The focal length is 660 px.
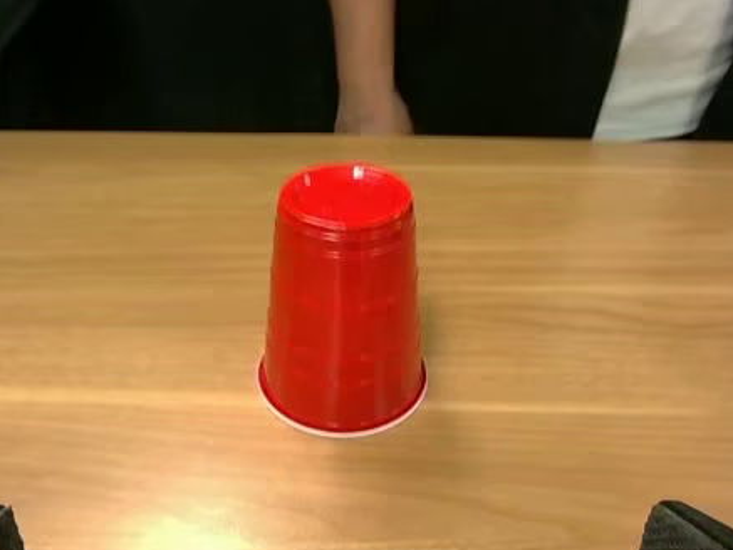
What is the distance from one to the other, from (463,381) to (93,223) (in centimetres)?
30.7

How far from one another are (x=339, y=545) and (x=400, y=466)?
2.08 inches

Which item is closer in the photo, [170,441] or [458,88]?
[170,441]

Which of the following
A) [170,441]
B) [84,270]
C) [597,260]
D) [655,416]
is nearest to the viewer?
[170,441]

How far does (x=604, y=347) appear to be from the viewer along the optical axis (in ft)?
1.302

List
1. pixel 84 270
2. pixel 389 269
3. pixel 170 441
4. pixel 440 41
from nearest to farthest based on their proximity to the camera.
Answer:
pixel 389 269 → pixel 170 441 → pixel 84 270 → pixel 440 41

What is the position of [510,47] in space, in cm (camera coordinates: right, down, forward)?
(13.6, -21.5, 64.5)

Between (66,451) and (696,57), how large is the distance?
64.0cm

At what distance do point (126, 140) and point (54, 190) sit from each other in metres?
0.104

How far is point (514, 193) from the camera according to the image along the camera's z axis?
552mm

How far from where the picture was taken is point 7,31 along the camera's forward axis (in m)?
0.628

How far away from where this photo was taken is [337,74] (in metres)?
0.666

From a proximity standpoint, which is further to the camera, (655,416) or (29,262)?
(29,262)

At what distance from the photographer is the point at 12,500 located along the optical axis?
29.0 cm

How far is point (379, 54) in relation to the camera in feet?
2.127

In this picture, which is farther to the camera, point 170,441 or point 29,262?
point 29,262

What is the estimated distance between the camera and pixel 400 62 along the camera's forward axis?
26.02 inches

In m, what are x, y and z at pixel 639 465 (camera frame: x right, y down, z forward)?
(0.134, 0.094, 0.324)

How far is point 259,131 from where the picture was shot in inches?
27.47

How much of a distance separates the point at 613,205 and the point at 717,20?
9.22 inches

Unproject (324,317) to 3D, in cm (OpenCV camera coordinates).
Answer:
(-1.9, 2.0, 30.1)

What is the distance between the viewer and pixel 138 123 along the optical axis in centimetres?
69.7

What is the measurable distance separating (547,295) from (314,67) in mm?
359
